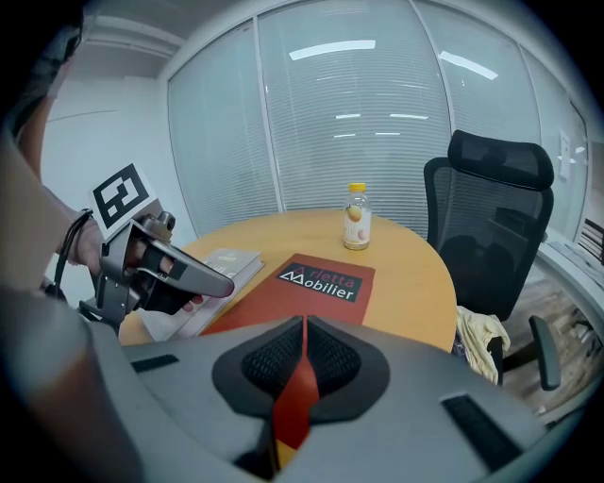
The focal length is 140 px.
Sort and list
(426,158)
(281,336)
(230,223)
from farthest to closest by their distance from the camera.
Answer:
(230,223) > (426,158) > (281,336)

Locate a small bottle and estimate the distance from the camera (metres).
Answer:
[356,217], 0.318 metres

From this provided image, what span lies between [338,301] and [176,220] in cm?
158.7

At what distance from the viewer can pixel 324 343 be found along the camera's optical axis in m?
0.075

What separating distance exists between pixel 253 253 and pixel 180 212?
136.5 cm

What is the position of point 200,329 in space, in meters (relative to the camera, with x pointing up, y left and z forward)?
(-0.139, 0.163, 0.173)

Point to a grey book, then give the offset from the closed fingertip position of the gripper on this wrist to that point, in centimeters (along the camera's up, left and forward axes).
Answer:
(232, 258), offset (1.1, 16.7, 21.6)

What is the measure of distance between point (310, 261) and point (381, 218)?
1.517 feet

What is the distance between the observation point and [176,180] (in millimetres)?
1035

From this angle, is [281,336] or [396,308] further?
[396,308]

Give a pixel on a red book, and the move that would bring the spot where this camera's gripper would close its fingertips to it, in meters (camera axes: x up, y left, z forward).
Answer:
(302, 292), offset (-0.022, -0.004, 0.096)

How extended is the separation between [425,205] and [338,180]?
550 mm

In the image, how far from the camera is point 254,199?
95.9 cm

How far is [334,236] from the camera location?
0.454 meters

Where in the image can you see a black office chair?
[495,217]

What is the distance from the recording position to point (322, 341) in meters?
0.078

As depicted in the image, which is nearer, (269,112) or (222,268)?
(222,268)

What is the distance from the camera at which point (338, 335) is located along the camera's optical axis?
0.070m

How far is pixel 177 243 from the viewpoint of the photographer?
1.114 meters

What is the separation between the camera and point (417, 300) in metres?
0.186

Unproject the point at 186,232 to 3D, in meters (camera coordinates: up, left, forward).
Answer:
(0.092, 1.184, 1.189)
